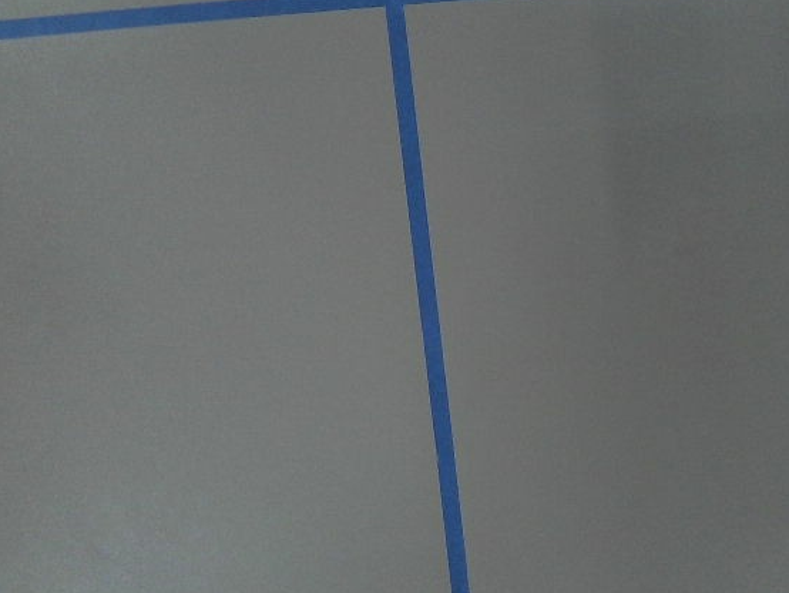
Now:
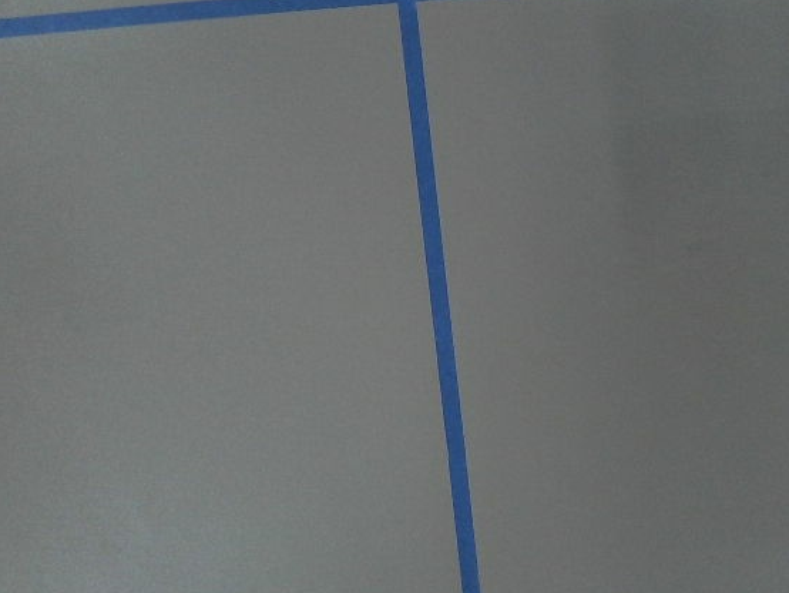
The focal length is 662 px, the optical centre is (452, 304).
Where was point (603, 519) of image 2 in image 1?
[592, 521]
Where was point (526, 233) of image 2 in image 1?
[514, 236]
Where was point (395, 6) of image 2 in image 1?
[383, 9]
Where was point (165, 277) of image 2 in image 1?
[153, 281]
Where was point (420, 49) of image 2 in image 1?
[409, 52]
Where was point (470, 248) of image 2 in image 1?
[459, 251]
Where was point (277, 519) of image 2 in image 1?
[265, 524]
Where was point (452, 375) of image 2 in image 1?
[441, 378]
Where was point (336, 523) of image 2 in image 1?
[326, 528]
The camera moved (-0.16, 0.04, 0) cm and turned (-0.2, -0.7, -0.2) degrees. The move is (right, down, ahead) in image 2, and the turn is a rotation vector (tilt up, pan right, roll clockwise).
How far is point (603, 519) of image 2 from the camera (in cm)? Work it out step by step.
Match in image 1: (592, 521)
Lens distortion: small
Corrected for the turn = (592, 521) rotated by (0.2, 0.7, 0.2) degrees = (600, 520)
Disparity in x = 600 - 603 = -3 px, too small to triangulate
Depth ≈ 37.4 cm
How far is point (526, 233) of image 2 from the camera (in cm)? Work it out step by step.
Match in image 1: (514, 236)
Lens distortion: small
Corrected for the turn = (514, 236) rotated by (0.2, 0.7, 0.2) degrees = (522, 234)
Disparity in x = 522 - 526 = -4 px, too small to triangulate
Depth ≈ 36.6 cm
